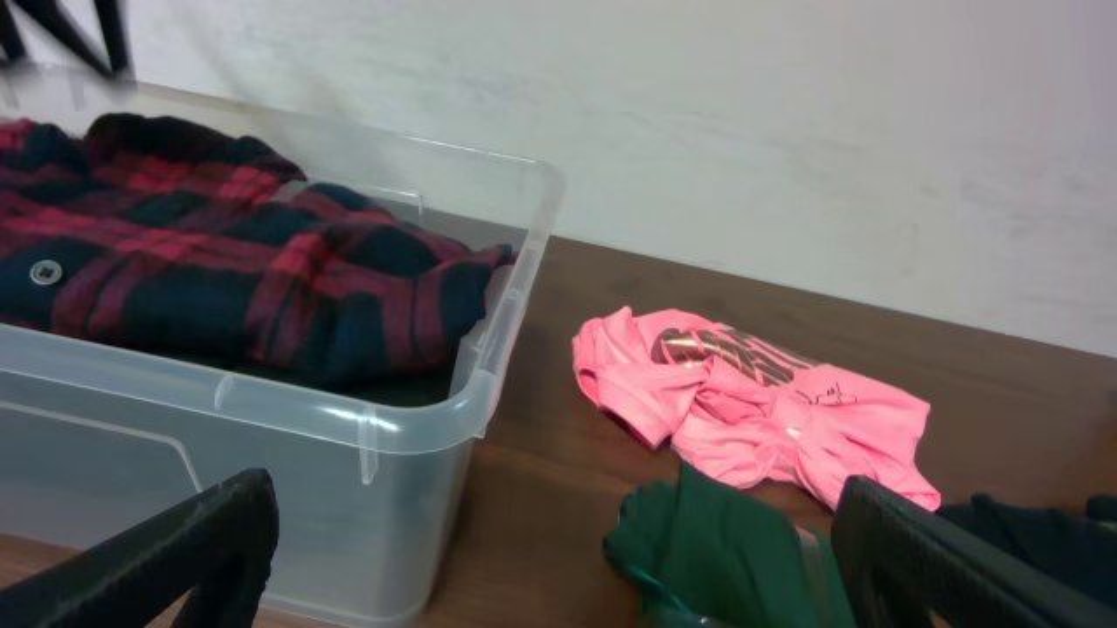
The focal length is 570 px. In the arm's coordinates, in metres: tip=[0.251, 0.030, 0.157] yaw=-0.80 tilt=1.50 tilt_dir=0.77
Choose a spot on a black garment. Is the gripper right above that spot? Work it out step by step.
Black garment: pixel (1065, 543)
Where the gripper would land: below the image
Gap right in the image ≈ 0.303 m
Gap up in the image ≈ 0.148 m
Image right, in the arm's axes = (cos(yaw), sin(yaw)) = (cos(-0.80), sin(-0.80)) = (0.697, -0.717)
Image up, in the arm's axes = (-sin(yaw), cos(yaw)) = (0.717, 0.697)
Move = gap right * image right + gap up * image up = 0.303 * (0.697, -0.717) + 0.148 * (0.717, 0.697) = (0.317, -0.114) m
New position = tip + move = (0.251, 0.030) + (0.317, -0.114) = (0.568, -0.084) m
Length of the move = sqrt(0.317^2 + (-0.114)^2) = 0.337 m
Lined up (within 0.02 m)? 0.337 >= 0.02, so no
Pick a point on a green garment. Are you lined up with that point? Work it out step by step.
Green garment: pixel (716, 555)
Where the gripper would land: below the image
Gap right in the image ≈ 0.083 m
Gap up in the image ≈ 0.092 m
Image right, in the arm's axes = (cos(yaw), sin(yaw)) = (cos(-0.80), sin(-0.80)) = (0.697, -0.717)
Image up, in the arm's axes = (-sin(yaw), cos(yaw)) = (0.717, 0.697)
Move = gap right * image right + gap up * image up = 0.083 * (0.697, -0.717) + 0.092 * (0.717, 0.697) = (0.124, 0.005) m
New position = tip + move = (0.251, 0.030) + (0.124, 0.005) = (0.375, 0.035) m
Length of the move = sqrt(0.124^2 + 0.005^2) = 0.124 m
Lined up (within 0.02 m)? 0.124 >= 0.02, so no
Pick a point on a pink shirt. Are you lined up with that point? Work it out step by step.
Pink shirt: pixel (765, 416)
Where the gripper would land: below the image
Gap right in the image ≈ 0.143 m
Gap up in the image ≈ 0.205 m
Image right, in the arm's axes = (cos(yaw), sin(yaw)) = (cos(-0.80), sin(-0.80)) = (0.697, -0.717)
Image up, in the arm's axes = (-sin(yaw), cos(yaw)) = (0.717, 0.697)
Move = gap right * image right + gap up * image up = 0.143 * (0.697, -0.717) + 0.205 * (0.717, 0.697) = (0.247, 0.040) m
New position = tip + move = (0.251, 0.030) + (0.247, 0.040) = (0.498, 0.070) m
Length of the move = sqrt(0.247^2 + 0.040^2) = 0.250 m
Lined up (within 0.02 m)? 0.250 >= 0.02, so no
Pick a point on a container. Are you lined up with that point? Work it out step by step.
Container: pixel (133, 426)
Where the gripper would land: below the image
Gap right in the image ≈ -0.133 m
Gap up in the image ≈ 0.076 m
Image right, in the arm's axes = (cos(yaw), sin(yaw)) = (cos(-0.80), sin(-0.80)) = (0.697, -0.717)
Image up, in the arm's axes = (-sin(yaw), cos(yaw)) = (0.717, 0.697)
Move = gap right * image right + gap up * image up = -0.133 * (0.697, -0.717) + 0.076 * (0.717, 0.697) = (-0.038, 0.148) m
New position = tip + move = (0.251, 0.030) + (-0.038, 0.148) = (0.213, 0.178) m
Length of the move = sqrt((-0.038)^2 + 0.148^2) = 0.153 m
Lined up (within 0.02 m)? 0.153 >= 0.02, so no
